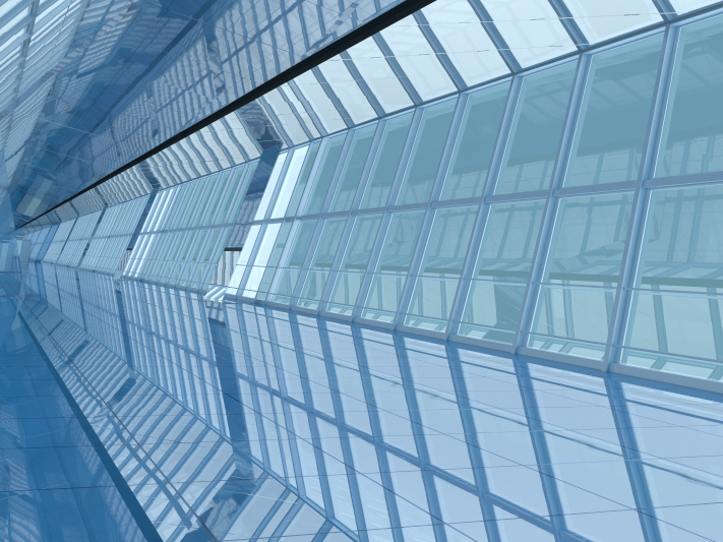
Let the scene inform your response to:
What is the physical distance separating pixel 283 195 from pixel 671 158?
29.6m

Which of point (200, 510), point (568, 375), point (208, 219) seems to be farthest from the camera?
point (208, 219)

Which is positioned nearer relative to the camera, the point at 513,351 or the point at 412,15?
the point at 412,15

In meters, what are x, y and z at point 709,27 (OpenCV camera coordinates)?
(20.64, -13.71, 48.96)

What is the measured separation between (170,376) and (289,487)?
4.21 metres

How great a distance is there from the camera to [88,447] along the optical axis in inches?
217

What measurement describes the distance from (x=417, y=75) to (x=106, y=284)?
78.5 ft

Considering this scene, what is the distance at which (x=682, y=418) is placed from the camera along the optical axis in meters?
7.63

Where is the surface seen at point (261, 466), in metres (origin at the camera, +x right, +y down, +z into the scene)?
(-0.53, 0.98, 5.24)

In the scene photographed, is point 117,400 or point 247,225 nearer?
point 117,400

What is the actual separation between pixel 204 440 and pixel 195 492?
1247 millimetres

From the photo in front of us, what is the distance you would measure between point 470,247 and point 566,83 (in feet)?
107

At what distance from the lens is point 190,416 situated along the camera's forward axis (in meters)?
6.69

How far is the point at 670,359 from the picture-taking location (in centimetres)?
4606

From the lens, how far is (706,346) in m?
47.2

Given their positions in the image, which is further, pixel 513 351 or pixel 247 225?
pixel 247 225

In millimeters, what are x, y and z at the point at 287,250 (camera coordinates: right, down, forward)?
(-1978, -566, 24146)

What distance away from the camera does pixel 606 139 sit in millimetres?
45105

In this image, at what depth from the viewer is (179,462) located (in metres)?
5.25

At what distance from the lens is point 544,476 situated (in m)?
5.30

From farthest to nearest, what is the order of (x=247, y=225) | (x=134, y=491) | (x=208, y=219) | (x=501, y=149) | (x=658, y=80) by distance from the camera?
(x=208, y=219) > (x=247, y=225) > (x=501, y=149) > (x=658, y=80) > (x=134, y=491)

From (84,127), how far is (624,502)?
1819 cm

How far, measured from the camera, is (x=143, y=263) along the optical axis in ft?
138
